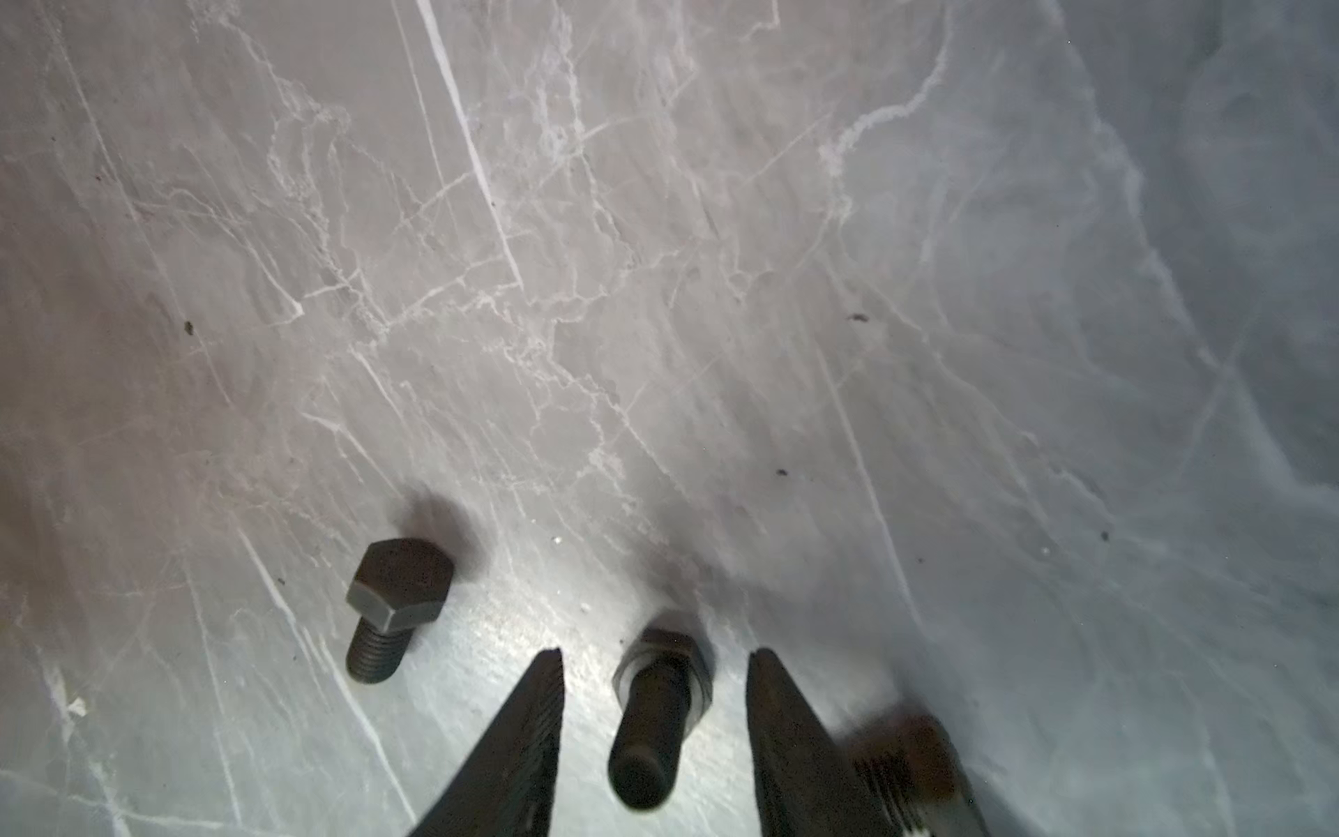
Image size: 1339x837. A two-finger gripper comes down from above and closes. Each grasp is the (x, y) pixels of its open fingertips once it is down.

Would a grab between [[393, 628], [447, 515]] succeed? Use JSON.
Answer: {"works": true}

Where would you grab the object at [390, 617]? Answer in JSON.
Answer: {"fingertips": [[389, 640], [458, 508]]}

